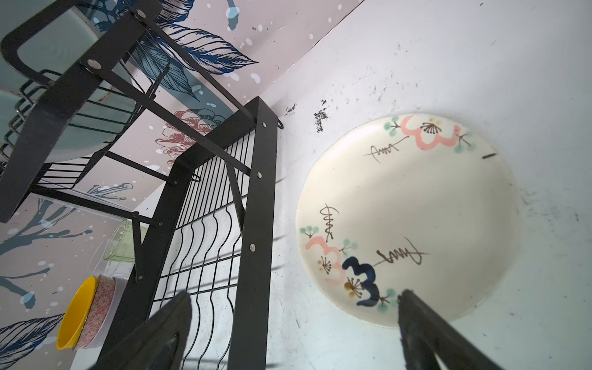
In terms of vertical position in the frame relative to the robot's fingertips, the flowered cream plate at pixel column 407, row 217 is further up.
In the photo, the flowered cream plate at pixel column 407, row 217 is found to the right of the gripper.
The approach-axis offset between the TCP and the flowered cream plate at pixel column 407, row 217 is 9.6 centimeters.
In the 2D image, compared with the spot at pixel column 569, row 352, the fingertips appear higher.
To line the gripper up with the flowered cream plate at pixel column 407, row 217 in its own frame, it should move 10.7 centimeters to the right and 2.8 centimeters down.
